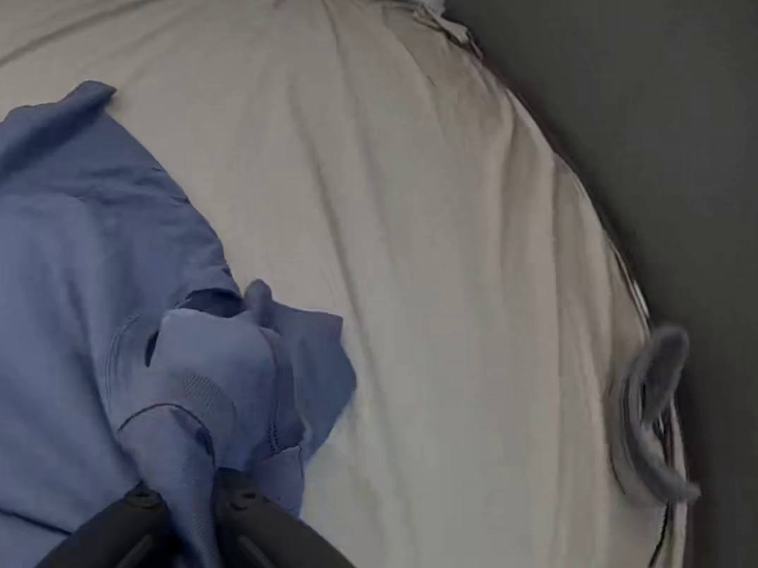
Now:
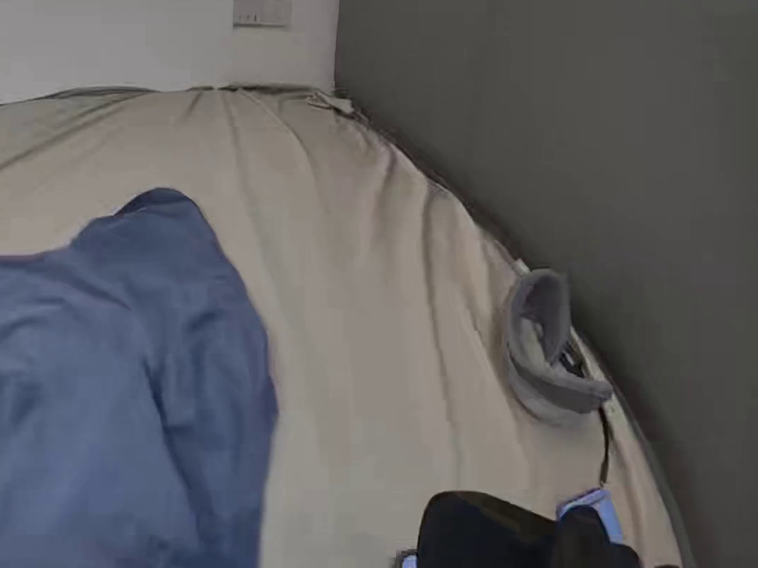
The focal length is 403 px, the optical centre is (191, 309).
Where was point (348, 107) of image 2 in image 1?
[462, 34]
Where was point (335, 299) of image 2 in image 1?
[461, 299]
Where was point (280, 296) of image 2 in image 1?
[397, 280]
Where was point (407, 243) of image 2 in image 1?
[537, 233]
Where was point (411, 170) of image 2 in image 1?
[535, 136]
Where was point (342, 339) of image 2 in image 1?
[465, 361]
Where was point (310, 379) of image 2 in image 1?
[424, 417]
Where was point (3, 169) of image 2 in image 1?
[42, 44]
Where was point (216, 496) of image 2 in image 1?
out of view
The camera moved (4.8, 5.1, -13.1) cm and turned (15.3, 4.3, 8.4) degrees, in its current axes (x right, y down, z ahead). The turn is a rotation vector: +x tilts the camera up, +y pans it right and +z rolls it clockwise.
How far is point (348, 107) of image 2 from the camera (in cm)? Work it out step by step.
In image 1: (462, 34)
Lens distortion: too large to triangulate
Depth ≈ 98.4 cm
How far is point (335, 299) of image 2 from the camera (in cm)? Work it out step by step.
In image 1: (461, 299)
Lens distortion: too large to triangulate
Depth ≈ 44.2 cm
